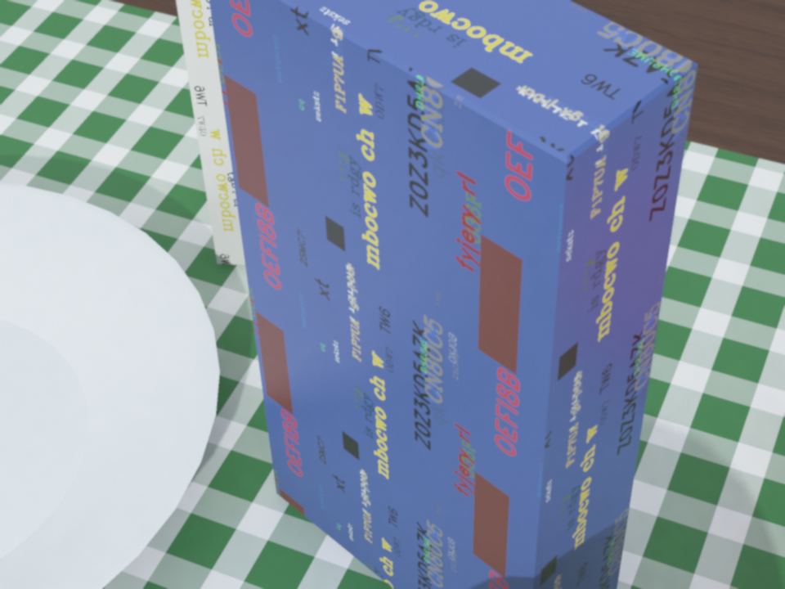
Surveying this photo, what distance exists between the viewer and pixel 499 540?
0.331 m

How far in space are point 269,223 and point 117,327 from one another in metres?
0.132

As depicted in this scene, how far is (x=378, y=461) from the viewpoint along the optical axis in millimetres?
354

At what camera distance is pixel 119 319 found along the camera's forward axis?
446 mm

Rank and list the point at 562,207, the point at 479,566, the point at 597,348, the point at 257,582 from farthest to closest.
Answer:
the point at 257,582
the point at 479,566
the point at 597,348
the point at 562,207

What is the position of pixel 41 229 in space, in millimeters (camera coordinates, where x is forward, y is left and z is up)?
(466, 112, 21)

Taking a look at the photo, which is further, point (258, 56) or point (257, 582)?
point (257, 582)

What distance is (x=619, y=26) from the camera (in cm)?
26.6

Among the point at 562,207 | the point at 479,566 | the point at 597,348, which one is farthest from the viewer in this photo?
the point at 479,566

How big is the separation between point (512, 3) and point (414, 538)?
148mm

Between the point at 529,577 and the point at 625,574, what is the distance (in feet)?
0.230

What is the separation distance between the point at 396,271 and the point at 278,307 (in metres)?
0.056

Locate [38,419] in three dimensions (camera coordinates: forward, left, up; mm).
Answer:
(430, 104, -37)

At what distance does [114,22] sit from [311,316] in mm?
278

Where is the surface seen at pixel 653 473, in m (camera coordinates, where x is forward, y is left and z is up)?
(0.416, -0.074, -0.051)

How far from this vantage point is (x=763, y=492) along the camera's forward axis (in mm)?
410

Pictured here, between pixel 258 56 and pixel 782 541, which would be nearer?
pixel 258 56

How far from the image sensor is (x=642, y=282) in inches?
11.42

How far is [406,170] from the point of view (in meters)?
0.276

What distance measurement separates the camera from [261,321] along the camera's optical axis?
0.359 m

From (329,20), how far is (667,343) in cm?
21.5

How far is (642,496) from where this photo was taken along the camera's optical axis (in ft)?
1.346

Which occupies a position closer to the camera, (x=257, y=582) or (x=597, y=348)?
(x=597, y=348)
